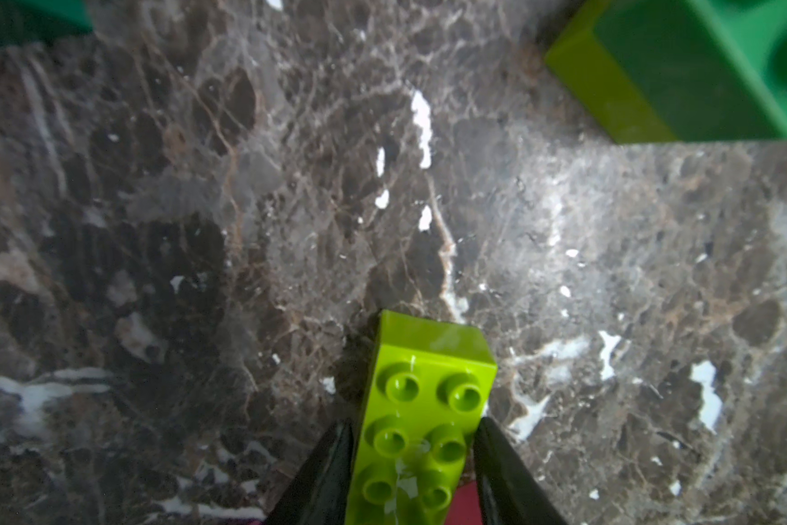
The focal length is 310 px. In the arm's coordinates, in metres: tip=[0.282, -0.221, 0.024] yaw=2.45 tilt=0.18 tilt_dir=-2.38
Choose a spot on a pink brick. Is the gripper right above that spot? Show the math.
Pink brick: at (461, 507)
Spot straight below the gripper: (408, 431)
Error right in the picture ~ 0.019 m
Error up in the picture ~ -0.037 m
Picture right, in the arm's axes = (cos(yaw), sin(yaw)) = (cos(2.45), sin(2.45)) = (-0.770, 0.638)
Picture up, in the arm's axes = (-sin(yaw), cos(yaw)) = (-0.638, -0.770)
Move = error right * picture right + error up * picture up = 0.019 * (-0.770, 0.638) + (-0.037) * (-0.638, -0.770) = (0.009, 0.041) m
Target = tip + move = (0.282, -0.221) + (0.009, 0.041) = (0.291, -0.180) m
Distance to move = sqrt(0.009**2 + 0.041**2) = 0.042 m
Lined up (within 0.02 m)? 0.042 >= 0.02, so no
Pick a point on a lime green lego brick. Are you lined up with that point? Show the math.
Lime green lego brick: at (423, 419)
Spot straight below the gripper: (408, 431)
Error right in the picture ~ 0.004 m
Error up in the picture ~ 0.012 m
Picture right, in the arm's axes = (cos(yaw), sin(yaw)) = (cos(2.45), sin(2.45)) = (-0.770, 0.638)
Picture up, in the arm's axes = (-sin(yaw), cos(yaw)) = (-0.638, -0.770)
Move = error right * picture right + error up * picture up = 0.004 * (-0.770, 0.638) + 0.012 * (-0.638, -0.770) = (-0.011, -0.007) m
Target = tip + move = (0.282, -0.221) + (-0.011, -0.007) = (0.271, -0.228) m
Distance to move = sqrt((-0.011)**2 + (-0.007)**2) = 0.013 m
Lined up (within 0.02 m)? 0.013 < 0.02, so yes
